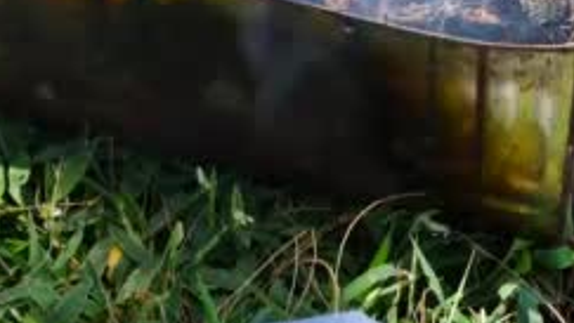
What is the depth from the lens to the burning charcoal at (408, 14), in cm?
93.4
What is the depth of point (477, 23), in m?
0.93
